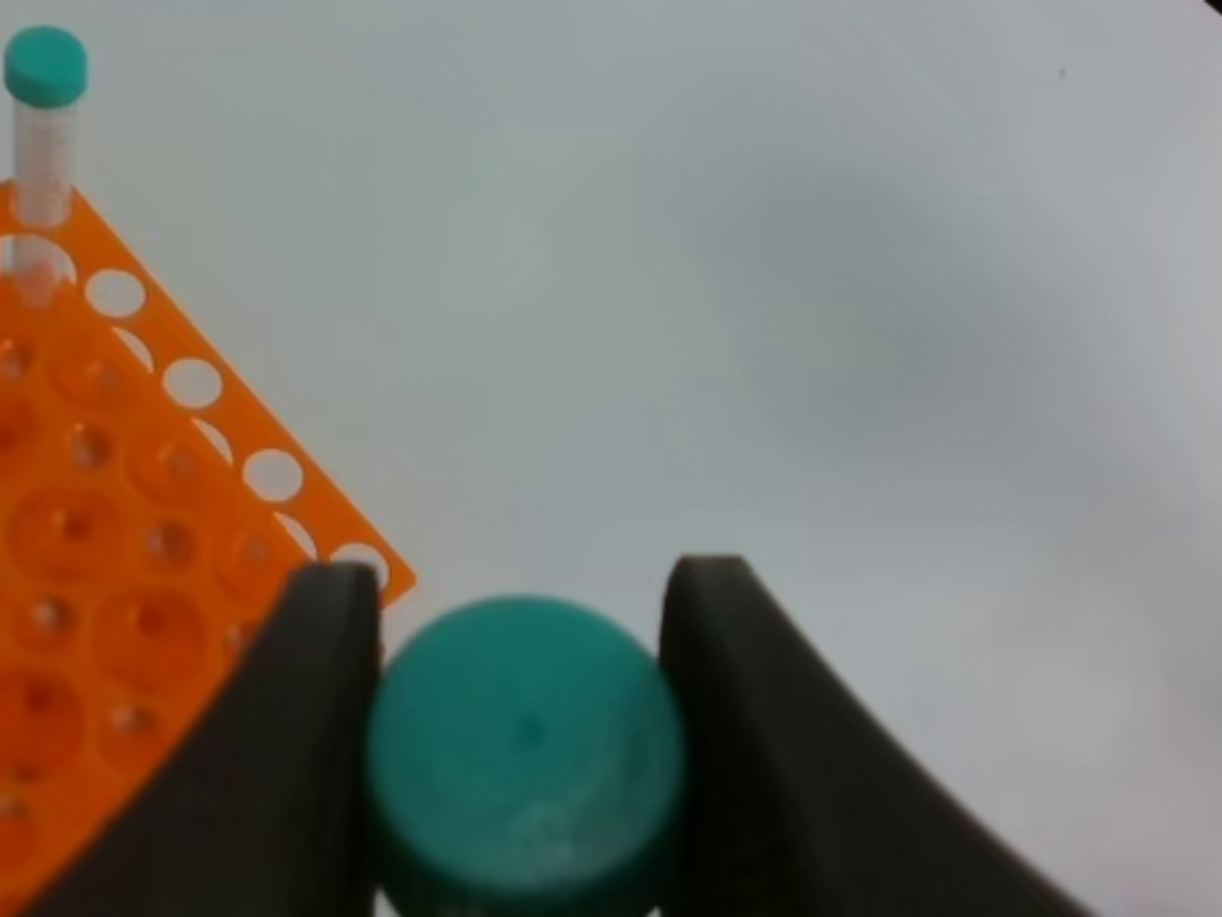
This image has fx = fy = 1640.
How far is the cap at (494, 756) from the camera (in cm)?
10.7
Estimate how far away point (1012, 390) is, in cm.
54.6
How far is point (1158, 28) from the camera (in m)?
0.685
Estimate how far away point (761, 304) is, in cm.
54.9
